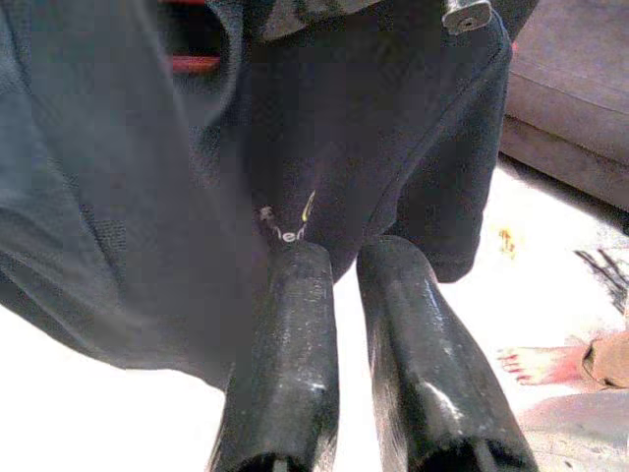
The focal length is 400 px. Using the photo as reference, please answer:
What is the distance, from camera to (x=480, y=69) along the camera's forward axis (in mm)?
141

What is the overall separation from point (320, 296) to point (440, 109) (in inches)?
4.26

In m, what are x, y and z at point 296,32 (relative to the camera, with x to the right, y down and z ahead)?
(-0.007, -0.067, 0.131)

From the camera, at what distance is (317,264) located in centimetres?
8.0

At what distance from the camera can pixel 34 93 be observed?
0.112 metres

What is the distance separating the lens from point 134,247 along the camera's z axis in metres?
0.163

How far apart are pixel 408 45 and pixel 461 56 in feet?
0.063

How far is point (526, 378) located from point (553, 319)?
0.204 meters

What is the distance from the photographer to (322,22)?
12.8 centimetres

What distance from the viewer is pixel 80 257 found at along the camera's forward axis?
0.160 metres

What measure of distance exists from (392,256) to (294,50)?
0.297 ft

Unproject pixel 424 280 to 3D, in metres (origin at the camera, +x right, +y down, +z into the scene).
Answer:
(0.019, 0.008, 0.072)

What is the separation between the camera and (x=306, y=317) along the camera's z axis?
6.4 cm

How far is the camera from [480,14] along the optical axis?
0.121 metres

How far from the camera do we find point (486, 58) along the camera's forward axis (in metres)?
0.139

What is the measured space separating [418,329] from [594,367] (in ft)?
2.900

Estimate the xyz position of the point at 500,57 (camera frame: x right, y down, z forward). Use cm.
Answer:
(6.5, -6.4, 14.0)

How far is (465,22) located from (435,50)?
0.48 inches
